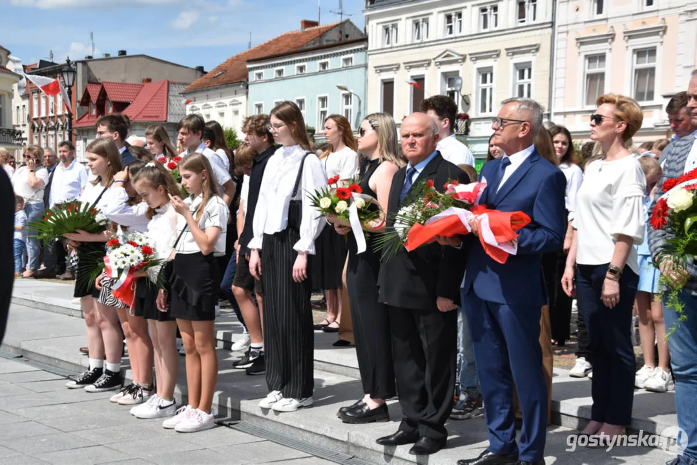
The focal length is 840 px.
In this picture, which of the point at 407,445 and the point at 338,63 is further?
the point at 338,63

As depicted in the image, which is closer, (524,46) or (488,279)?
(488,279)

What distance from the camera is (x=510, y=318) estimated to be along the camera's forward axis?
472cm

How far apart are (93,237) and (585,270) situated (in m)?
4.18

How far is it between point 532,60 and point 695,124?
94.7 feet

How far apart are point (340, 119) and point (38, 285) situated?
7.85 meters

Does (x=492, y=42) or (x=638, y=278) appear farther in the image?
(x=492, y=42)

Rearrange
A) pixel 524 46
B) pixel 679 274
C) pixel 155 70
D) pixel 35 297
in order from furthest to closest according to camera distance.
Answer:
pixel 155 70
pixel 524 46
pixel 35 297
pixel 679 274

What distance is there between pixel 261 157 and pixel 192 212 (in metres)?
0.79

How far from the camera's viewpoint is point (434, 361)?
5.24 m

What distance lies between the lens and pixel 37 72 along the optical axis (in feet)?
229

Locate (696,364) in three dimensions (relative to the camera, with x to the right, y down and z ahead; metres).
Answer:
(1.96, 0.74, 4.72)

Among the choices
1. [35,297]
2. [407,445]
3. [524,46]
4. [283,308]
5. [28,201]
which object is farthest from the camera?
[524,46]

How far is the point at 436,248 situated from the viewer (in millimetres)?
5164

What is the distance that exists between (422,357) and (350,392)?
5.69ft

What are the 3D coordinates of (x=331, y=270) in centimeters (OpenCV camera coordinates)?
(-13, 29, 650)

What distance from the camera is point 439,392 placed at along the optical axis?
17.2 ft

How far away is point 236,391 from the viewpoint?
712 cm

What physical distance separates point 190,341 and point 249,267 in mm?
1146

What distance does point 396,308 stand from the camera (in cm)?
536

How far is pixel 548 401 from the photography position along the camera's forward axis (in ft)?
18.5

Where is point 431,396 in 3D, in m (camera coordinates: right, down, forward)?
(0.52, 1.02, 5.25)

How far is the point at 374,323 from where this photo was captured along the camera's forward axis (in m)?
5.91
